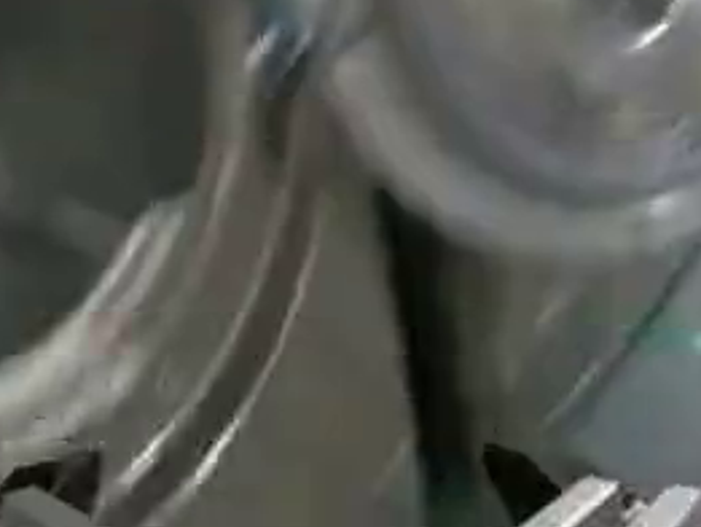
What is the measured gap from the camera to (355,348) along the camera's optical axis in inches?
28.25

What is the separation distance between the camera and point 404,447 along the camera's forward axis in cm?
78.0

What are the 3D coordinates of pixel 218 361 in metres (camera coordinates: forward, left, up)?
(0.572, 0.086, -0.063)

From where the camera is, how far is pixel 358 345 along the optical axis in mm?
721

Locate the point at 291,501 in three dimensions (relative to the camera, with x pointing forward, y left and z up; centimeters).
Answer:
(66.1, 4.5, -17.7)

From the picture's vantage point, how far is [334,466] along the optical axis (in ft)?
2.308

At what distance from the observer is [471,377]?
0.872 m

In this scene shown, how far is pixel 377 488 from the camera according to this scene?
2.453 feet

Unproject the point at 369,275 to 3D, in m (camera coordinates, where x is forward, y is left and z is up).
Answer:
(0.732, -0.014, -0.010)

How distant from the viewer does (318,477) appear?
68.5 centimetres

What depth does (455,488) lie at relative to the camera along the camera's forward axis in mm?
920

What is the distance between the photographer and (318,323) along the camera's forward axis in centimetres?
67.9
